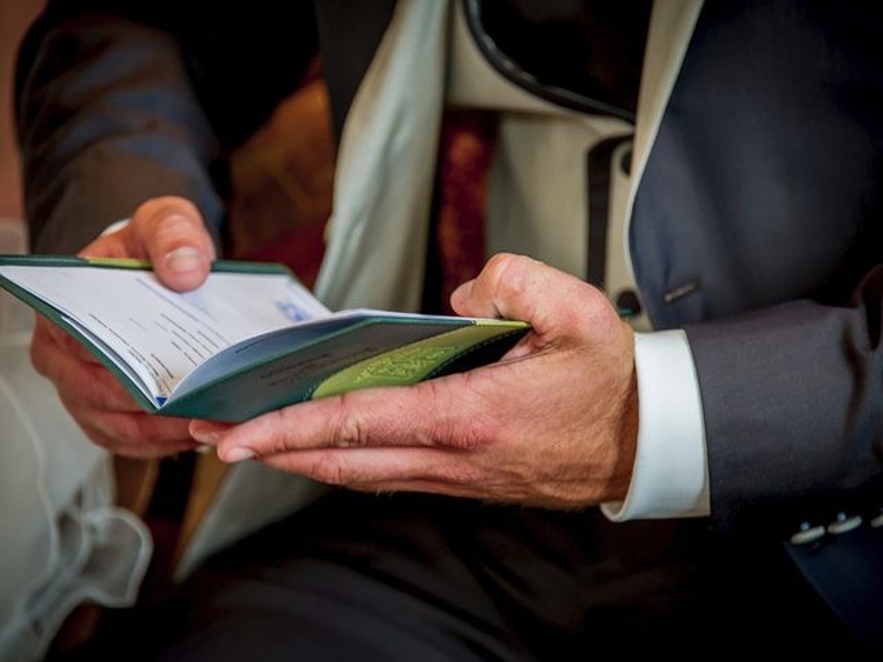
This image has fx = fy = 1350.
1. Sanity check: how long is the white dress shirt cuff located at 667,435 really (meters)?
0.078 metres
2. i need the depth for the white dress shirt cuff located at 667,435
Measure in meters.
0.567 metres
